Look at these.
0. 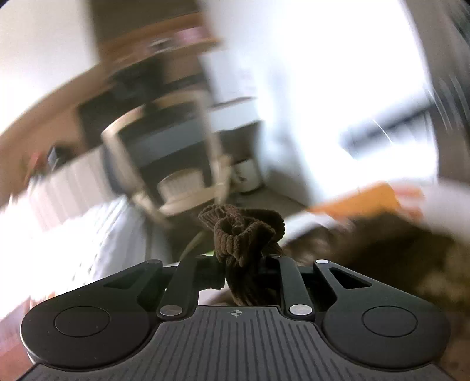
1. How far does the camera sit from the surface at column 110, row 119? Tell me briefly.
Estimated at 1382 mm.
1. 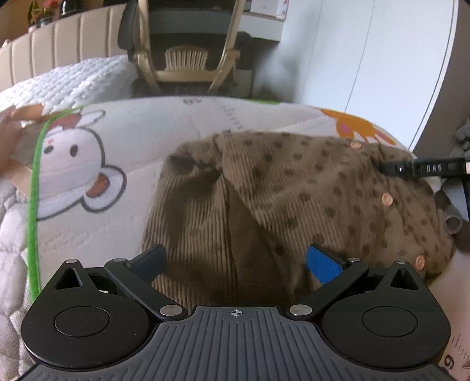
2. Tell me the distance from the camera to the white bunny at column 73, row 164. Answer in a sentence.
Its depth is about 213 mm.
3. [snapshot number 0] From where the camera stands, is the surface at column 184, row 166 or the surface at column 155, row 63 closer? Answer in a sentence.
That would be the surface at column 155, row 63.
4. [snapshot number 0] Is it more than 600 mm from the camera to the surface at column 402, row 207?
No
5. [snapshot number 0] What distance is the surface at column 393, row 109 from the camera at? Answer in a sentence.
It's roughly 538 mm from the lens.
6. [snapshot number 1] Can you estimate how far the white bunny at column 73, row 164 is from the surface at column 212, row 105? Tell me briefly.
roughly 231 mm
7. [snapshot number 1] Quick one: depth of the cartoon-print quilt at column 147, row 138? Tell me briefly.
Depth: 270 mm.
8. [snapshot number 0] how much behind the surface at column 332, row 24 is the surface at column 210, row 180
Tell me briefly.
About 442 mm further away.
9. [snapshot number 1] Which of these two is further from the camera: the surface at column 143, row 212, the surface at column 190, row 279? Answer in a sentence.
The surface at column 143, row 212 lies farther out.
